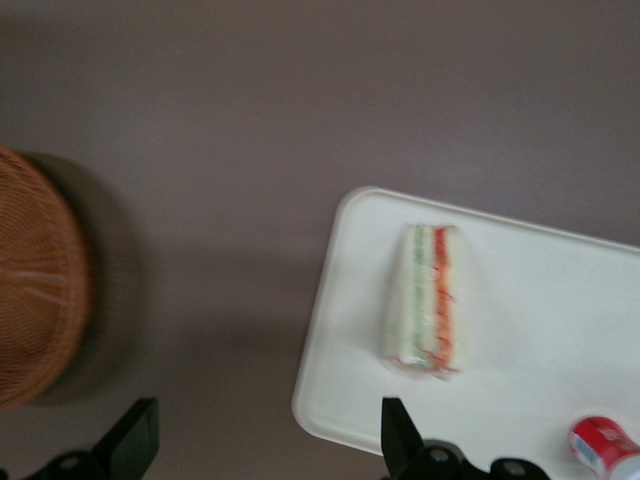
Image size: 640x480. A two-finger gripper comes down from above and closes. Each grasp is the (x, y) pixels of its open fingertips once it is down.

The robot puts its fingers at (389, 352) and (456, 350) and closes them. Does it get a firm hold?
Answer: Yes

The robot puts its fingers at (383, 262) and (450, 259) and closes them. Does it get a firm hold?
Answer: No

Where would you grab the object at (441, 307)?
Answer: [[387, 321], [461, 323]]

